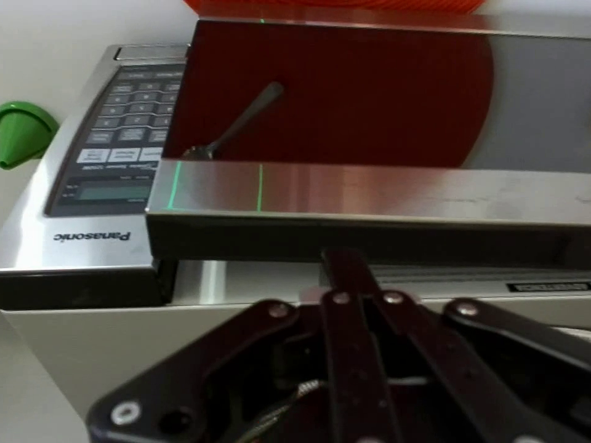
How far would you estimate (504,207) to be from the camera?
22.0 centimetres

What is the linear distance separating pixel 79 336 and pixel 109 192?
3.26 inches

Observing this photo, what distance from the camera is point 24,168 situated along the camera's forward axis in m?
0.521

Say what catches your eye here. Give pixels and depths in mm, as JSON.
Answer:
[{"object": "door", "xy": [401, 192], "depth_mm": 220}, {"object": "control panel", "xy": [127, 117], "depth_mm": 317}, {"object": "green cone", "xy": [22, 135], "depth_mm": 456}]

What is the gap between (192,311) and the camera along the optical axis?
0.234m

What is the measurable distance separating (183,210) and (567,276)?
0.680 ft

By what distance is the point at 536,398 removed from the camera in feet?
0.356

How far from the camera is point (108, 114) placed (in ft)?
1.048

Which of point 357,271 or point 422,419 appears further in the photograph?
point 357,271

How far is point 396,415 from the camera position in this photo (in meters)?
0.078

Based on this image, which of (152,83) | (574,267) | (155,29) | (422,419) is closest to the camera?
(422,419)

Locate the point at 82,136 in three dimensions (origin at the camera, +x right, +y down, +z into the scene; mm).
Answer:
(-144, -58, 297)

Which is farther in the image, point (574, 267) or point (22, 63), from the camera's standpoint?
point (22, 63)

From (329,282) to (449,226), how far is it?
0.283 ft

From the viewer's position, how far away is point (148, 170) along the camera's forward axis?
271 millimetres

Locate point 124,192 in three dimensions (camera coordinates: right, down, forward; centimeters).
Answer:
(-9.9, -1.7, 25.5)

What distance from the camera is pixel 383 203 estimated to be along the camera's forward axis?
21.3 cm

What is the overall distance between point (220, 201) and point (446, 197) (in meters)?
0.107
